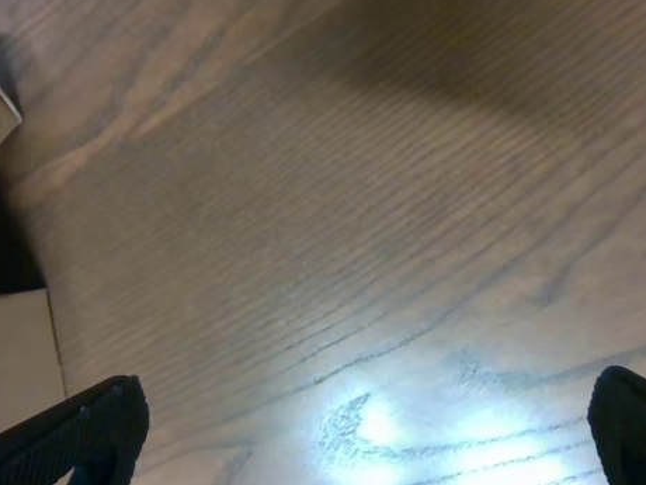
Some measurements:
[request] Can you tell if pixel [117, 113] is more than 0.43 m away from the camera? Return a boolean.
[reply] False
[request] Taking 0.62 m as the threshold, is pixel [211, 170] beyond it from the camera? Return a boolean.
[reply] False
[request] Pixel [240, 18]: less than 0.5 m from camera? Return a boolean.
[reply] True
